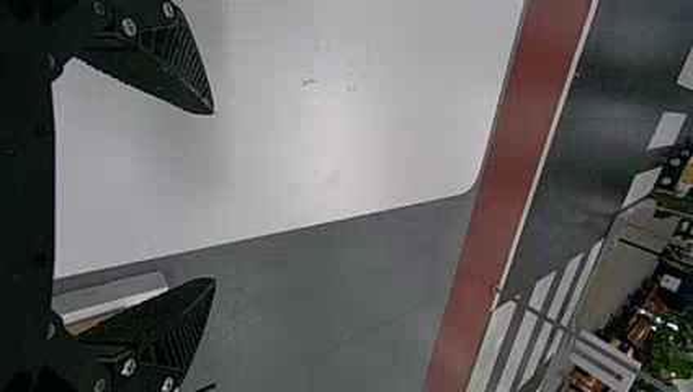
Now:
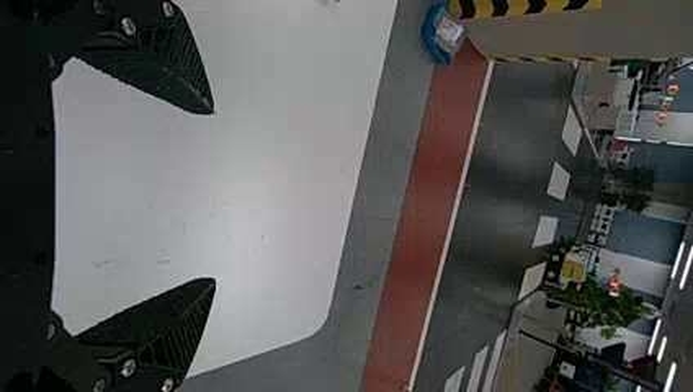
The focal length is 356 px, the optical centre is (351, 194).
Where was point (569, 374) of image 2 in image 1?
[672, 287]
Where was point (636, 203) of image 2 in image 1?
out of view
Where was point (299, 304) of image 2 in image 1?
[454, 164]
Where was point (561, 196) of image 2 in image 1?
[692, 87]
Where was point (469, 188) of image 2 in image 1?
[579, 83]
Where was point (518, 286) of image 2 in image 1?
[624, 194]
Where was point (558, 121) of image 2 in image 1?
out of view
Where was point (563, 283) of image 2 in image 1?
[681, 190]
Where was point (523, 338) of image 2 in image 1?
[624, 247]
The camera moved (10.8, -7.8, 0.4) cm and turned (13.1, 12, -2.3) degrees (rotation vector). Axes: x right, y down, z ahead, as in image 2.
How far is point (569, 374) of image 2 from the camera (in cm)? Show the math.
Same point in image 1: (672, 287)
Lens distortion: small
Without the rotation = (672, 287) rotated by (-13.1, -12, 2.3) degrees = (572, 370)
Shift in y = 370 - 374 = -4 px, too small to triangulate
Depth by eye ≈ 933.9 cm
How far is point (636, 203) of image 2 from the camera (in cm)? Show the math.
Same point in image 1: out of view, so can't triangulate
Depth by eye ≈ 1107.5 cm
